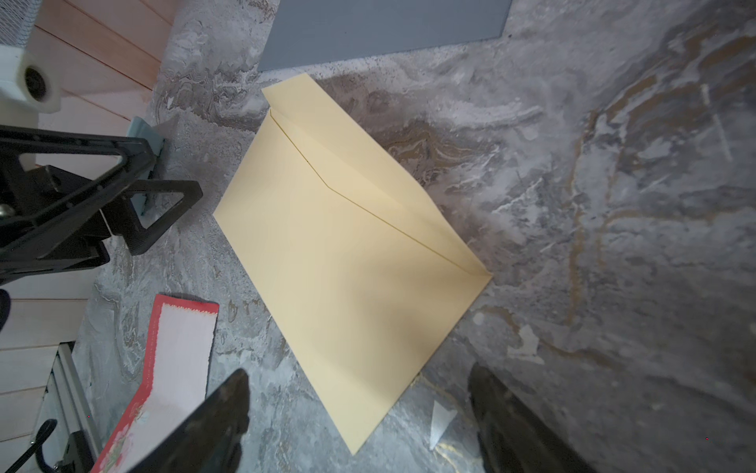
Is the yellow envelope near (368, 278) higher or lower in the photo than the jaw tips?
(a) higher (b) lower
a
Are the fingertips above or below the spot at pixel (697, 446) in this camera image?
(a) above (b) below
a
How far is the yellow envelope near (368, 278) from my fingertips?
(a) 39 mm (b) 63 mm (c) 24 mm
b
